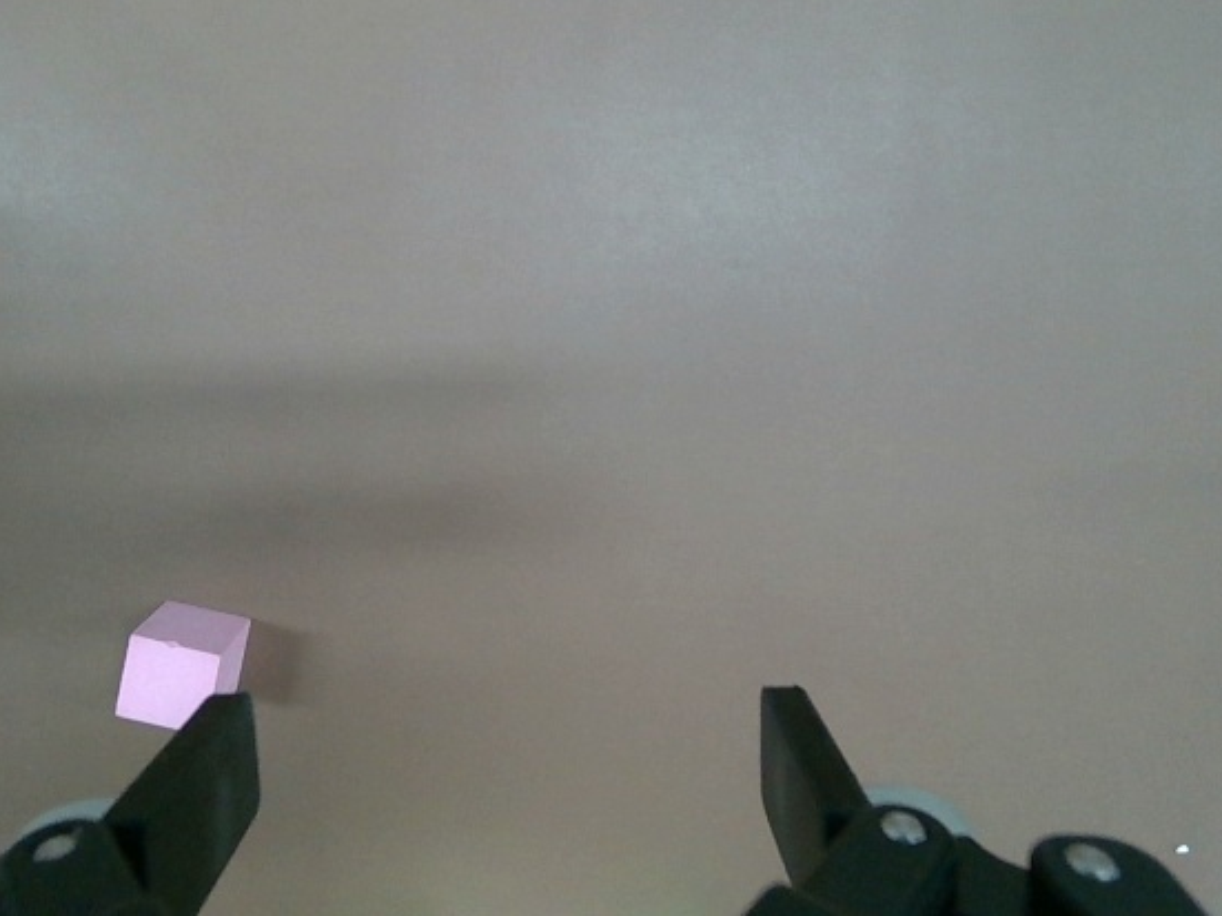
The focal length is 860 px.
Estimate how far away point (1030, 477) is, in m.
0.606
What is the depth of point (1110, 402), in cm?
59.6
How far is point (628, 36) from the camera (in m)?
0.559
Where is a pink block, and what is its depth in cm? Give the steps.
Location: (187, 650)
Endpoints: (169, 726), (196, 606)
Apparent size = sqrt((196 - 169)^2 + (726 - 606)^2) = 123 px
Actual size ≈ 8.1 cm
Depth = focal length * actual size / apparent size = 860 * 8.1 / 123 = 56.6 cm
